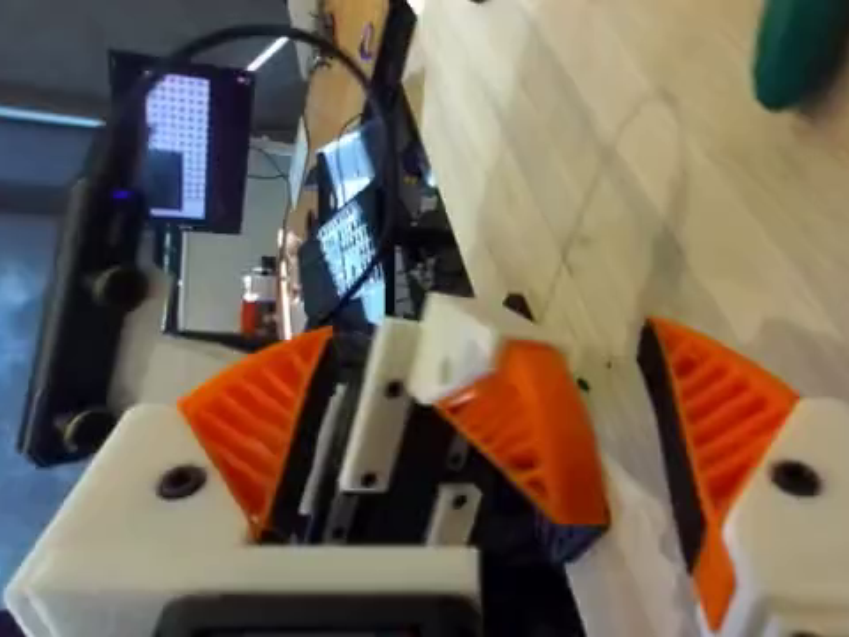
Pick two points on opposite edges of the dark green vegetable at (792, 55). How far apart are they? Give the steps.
Physical span ~ 4.0 cm
Endpoints: (754, 55), (846, 55)
Span in pixels = 846 - 754 = 92 px
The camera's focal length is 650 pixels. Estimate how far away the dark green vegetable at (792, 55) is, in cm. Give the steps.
Depth = focal length * physical span / span in pixels = 650 * 4.0 / 92 = 28.3 cm
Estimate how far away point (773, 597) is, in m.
0.09
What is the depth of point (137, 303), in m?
0.27
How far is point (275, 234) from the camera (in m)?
2.53
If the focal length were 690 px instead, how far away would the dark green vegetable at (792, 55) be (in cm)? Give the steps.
Depth = focal length * physical span / span in pixels = 690 * 4.0 / 92 = 30.0 cm
